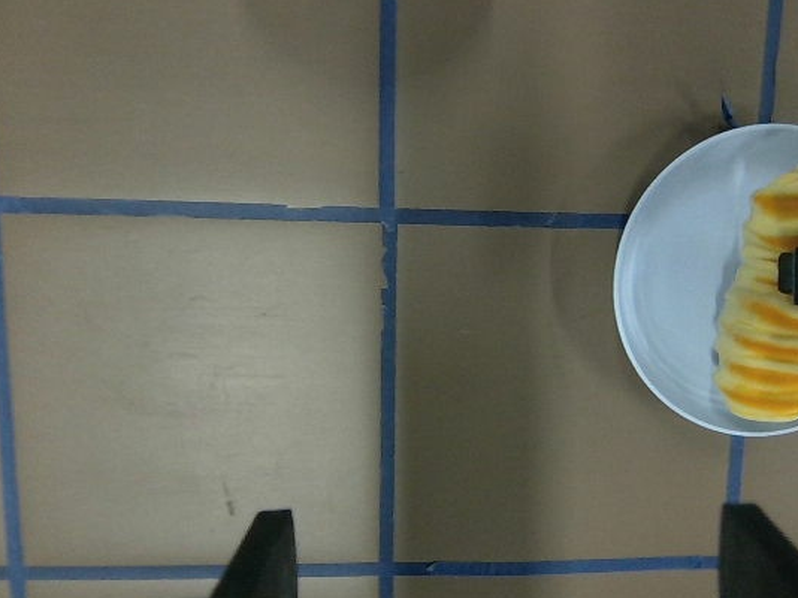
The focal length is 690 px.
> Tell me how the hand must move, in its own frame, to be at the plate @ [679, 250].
Right by 5.3in / up by 1.5in / forward by 11.8in.
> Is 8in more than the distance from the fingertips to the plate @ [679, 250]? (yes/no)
No.
